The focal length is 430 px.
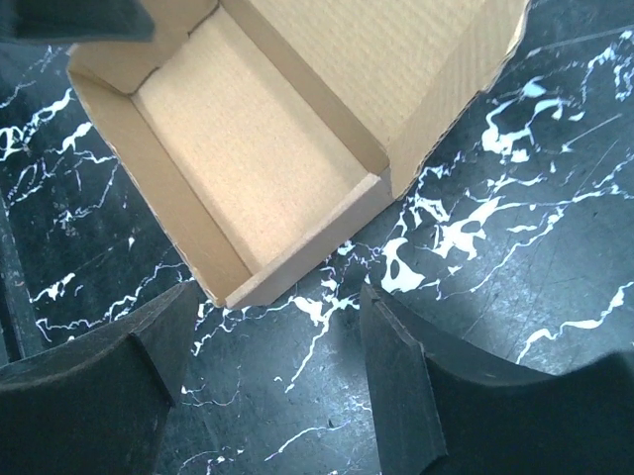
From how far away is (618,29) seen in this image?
0.686 feet

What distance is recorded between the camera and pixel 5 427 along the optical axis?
0.049m

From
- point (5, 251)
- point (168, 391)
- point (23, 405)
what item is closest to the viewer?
point (23, 405)

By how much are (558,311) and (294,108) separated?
174 millimetres

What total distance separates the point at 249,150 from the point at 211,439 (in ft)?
0.560

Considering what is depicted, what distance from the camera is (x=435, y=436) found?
0.072 meters

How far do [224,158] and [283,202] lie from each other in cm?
5.0

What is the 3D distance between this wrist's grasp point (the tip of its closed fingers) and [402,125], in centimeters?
8.1

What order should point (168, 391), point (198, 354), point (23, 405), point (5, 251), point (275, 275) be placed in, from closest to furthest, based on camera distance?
point (23, 405) → point (168, 391) → point (275, 275) → point (198, 354) → point (5, 251)

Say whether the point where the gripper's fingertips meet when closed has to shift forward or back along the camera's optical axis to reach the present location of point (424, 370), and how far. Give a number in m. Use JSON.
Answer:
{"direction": "back", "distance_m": 0.071}

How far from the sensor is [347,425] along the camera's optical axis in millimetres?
221

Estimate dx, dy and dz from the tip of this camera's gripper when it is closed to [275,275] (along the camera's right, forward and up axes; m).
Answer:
(-0.004, 0.048, 0.002)

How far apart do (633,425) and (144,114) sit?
0.306 meters

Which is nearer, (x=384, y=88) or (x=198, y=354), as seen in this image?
(x=384, y=88)

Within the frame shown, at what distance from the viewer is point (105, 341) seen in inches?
3.47

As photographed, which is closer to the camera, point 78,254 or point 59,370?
point 59,370

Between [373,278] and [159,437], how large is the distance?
14.2 centimetres

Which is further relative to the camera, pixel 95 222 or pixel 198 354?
pixel 95 222

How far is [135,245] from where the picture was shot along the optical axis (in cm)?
27.7

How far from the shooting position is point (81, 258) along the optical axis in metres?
0.289

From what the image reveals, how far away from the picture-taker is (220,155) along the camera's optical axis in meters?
0.264

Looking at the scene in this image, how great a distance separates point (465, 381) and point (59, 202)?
0.321 m

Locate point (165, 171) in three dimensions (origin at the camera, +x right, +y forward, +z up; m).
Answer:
(-0.091, 0.256, 0.040)

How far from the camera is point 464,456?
63 mm

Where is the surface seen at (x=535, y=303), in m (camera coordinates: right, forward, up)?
(0.102, 0.204, -0.031)

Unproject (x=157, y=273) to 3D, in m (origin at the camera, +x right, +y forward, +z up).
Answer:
(-0.102, 0.268, -0.023)

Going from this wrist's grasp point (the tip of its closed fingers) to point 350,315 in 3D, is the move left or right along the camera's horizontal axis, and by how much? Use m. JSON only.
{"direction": "right", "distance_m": 0.032}
